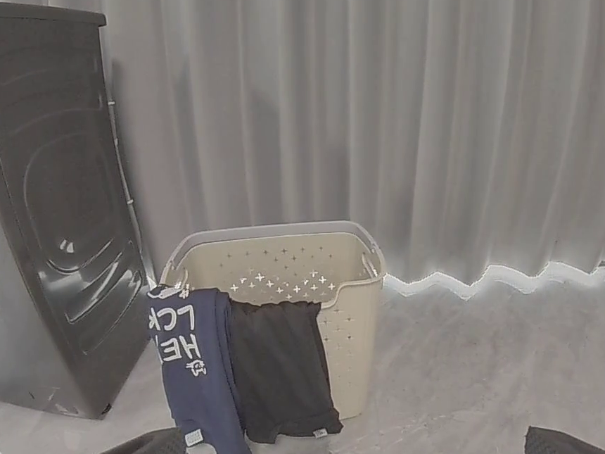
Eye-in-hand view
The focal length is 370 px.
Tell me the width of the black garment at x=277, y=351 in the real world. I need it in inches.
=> 6.0 in
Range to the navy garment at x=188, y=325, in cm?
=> 51.5 cm
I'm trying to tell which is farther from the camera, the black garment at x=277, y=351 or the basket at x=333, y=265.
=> the basket
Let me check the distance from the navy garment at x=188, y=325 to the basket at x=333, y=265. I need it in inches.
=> 14.8 in
